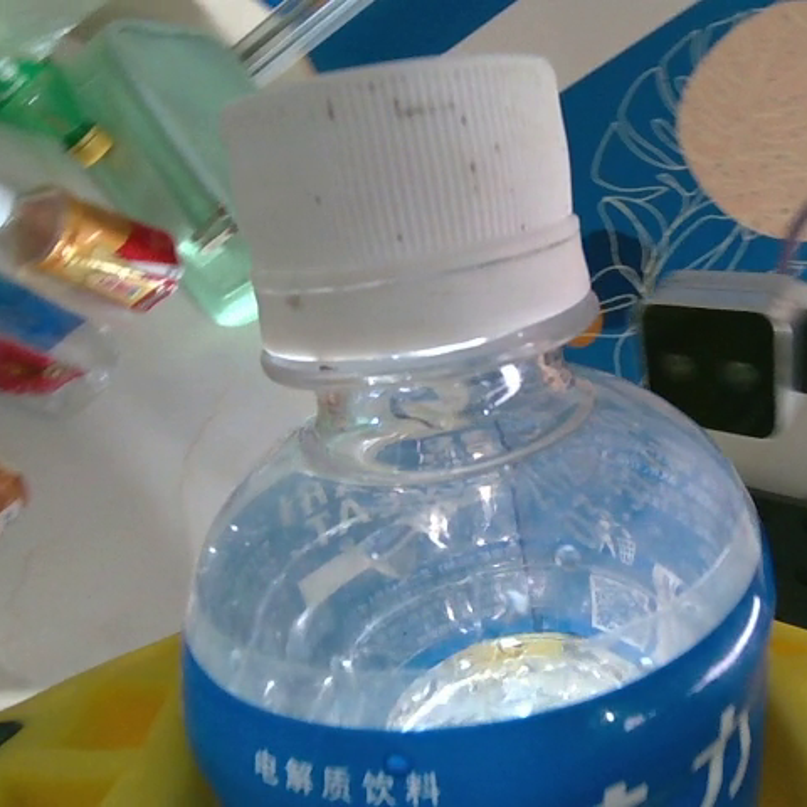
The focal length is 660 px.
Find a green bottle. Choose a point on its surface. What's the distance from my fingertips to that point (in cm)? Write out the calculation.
Where the fingertips would meet: at (506, 648), depth ≈ 9.4 cm
Green bottle: at (26, 93), depth ≈ 46.3 cm
Ahead = object depth - fingertip depth = 46.3 - 9.4 = 36.9 cm
Right of the fingertips ≈ -33.4 cm
Down from the fingertips ≈ -25.4 cm
Straight-line distance = √(ahead² + right² + down²) = √(36.9² + (-33.4)² + (-25.4)²) = 55.9 cm
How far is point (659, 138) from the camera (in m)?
0.70
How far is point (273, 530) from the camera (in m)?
0.07
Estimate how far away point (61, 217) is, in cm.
42.3
